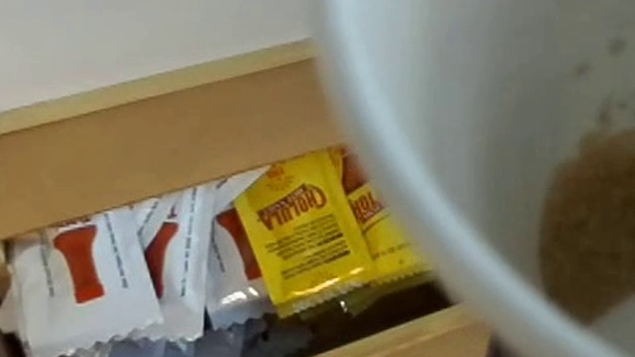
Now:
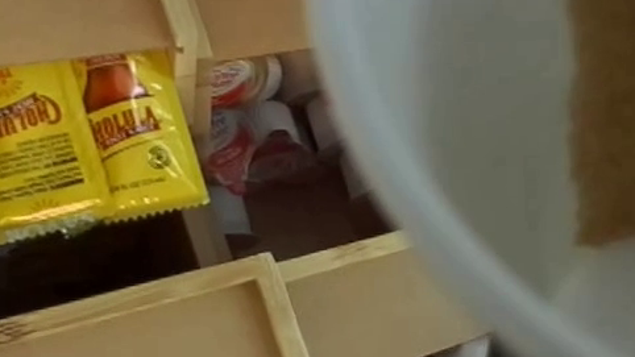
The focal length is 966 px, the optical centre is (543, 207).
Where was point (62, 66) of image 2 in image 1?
[322, 157]
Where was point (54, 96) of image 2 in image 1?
[319, 184]
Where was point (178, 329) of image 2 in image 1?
out of view
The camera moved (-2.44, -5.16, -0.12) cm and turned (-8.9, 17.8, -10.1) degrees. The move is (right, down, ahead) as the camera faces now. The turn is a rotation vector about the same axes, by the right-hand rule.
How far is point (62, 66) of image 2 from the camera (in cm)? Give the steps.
In image 1: (322, 157)
Lens distortion: small
Corrected for the turn = (322, 157) rotated by (8.9, -17.8, 10.1) degrees = (-10, -88)
Parallax in y = -88 - 66 = -154 px
Pixels from centre = -88 - 207 = -295 px
Depth = (focal length · move down - pixels from centre · move ahead) / parallax = (966 · (-5.16) - (-295) · (-0.12)) / (-154) = (-4984.56 - 35.4) / (-154) = -5019.96 / (-154) = 32.6 cm
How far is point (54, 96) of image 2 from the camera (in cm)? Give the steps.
In image 1: (319, 184)
Lens distortion: small
Corrected for the turn = (319, 184) rotated by (8.9, -17.8, 10.1) degrees = (-18, -57)
Parallax in y = -57 - 96 = -153 px
Pixels from centre = -57 - 207 = -264 px
Depth = (focal length · move down - pixels from centre · move ahead) / parallax = (966 · (-5.16) - (-264) · (-0.12)) / (-153) = (-4984.56 - 31.68) / (-153) = -5016.24 / (-153) = 32.8 cm
